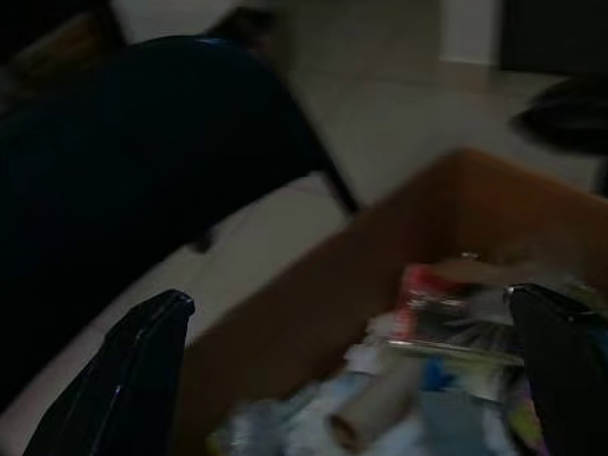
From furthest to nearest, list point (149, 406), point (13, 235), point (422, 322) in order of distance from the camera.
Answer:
point (422, 322) → point (13, 235) → point (149, 406)

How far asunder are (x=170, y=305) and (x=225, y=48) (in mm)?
445

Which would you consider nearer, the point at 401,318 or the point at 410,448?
the point at 410,448

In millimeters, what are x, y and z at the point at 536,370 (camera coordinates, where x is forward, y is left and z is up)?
(100, -42, -26)

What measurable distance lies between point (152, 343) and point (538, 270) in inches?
18.21

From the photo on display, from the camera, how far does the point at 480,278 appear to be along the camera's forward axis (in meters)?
0.473

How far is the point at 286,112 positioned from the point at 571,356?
47.4 centimetres

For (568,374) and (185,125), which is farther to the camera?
(185,125)

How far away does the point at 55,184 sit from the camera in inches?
17.03

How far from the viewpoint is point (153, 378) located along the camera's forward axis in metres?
0.089

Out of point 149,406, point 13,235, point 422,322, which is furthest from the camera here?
point 422,322

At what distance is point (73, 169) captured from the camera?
1.444ft

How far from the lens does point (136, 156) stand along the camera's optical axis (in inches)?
18.43

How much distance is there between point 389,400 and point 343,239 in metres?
0.141

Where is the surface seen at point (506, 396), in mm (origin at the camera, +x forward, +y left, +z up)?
(446, -164, -137)

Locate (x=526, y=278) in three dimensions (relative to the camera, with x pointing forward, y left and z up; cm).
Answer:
(47.9, -19.3, -4.4)

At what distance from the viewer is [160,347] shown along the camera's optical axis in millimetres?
92

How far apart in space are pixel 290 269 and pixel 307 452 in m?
0.154

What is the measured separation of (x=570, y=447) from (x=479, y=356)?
1.345 feet

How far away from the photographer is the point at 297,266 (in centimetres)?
46.7

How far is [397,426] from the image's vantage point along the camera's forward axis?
0.443m

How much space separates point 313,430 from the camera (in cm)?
46.7

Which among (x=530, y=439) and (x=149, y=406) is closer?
(x=149, y=406)
